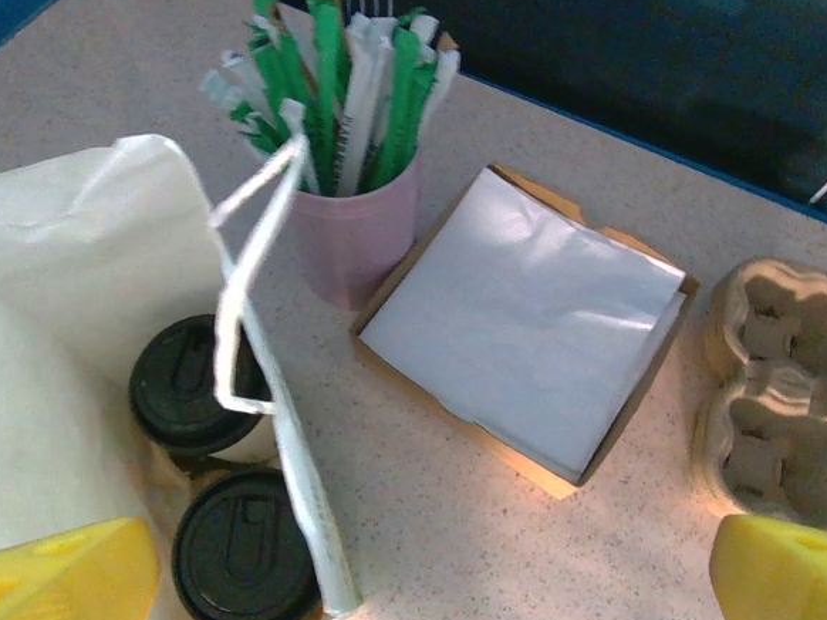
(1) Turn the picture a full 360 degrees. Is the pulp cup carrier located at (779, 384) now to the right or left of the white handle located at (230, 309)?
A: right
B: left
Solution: A
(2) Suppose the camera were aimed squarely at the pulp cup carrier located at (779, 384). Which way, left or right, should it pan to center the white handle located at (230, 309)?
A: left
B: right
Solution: A
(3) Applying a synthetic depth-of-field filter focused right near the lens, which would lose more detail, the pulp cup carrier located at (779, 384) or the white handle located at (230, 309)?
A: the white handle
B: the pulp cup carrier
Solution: B
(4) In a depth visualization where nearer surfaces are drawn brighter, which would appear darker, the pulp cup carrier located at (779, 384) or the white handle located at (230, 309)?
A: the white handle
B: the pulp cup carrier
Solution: B
